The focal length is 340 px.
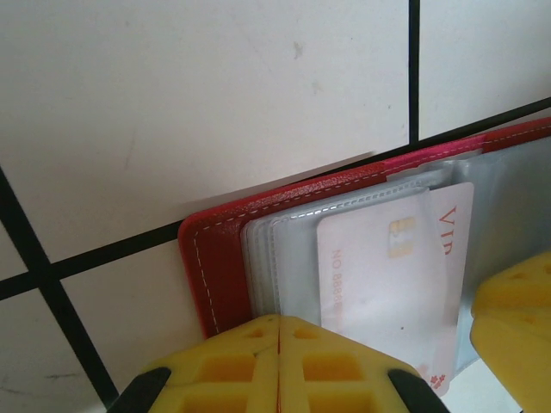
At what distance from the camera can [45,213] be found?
0.212ft

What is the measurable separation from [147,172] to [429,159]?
0.081 m

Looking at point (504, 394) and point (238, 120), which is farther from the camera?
point (504, 394)

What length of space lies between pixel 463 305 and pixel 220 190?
10.6 cm

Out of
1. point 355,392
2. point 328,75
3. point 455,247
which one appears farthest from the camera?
point 455,247

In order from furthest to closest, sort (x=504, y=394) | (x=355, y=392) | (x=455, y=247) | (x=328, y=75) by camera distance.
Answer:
(x=504, y=394)
(x=455, y=247)
(x=328, y=75)
(x=355, y=392)

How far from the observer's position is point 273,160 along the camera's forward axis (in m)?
0.082

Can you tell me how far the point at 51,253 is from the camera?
0.220 feet

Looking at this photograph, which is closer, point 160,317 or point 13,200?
point 13,200

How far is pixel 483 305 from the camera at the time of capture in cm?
11.9

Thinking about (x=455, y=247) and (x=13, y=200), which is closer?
(x=13, y=200)

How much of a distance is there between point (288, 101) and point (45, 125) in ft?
0.162

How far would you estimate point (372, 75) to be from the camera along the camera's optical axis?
8.7 centimetres

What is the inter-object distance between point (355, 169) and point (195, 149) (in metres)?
0.043

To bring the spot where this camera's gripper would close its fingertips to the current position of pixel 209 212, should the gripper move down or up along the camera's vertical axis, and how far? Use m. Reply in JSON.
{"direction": "up", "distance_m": 0.033}

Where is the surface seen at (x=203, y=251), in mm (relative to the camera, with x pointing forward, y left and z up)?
(80, 16, -10)

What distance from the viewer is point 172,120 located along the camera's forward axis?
0.069 m

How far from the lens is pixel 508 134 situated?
116mm

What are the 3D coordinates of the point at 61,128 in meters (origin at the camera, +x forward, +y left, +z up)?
(0.062, 0.039, 0.015)

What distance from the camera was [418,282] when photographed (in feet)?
0.354

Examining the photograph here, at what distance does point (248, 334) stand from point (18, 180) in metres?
0.056

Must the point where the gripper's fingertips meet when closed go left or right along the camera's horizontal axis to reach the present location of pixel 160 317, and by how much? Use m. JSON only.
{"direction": "left", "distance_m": 0.029}

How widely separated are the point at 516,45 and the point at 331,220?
86mm

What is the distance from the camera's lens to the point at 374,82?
0.088 meters

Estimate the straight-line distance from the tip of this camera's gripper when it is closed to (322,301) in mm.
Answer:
15

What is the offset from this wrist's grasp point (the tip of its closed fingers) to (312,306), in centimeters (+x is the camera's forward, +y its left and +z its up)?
(0.0, -0.9, 0.7)

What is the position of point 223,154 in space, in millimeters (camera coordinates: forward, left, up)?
(76, 11, 12)
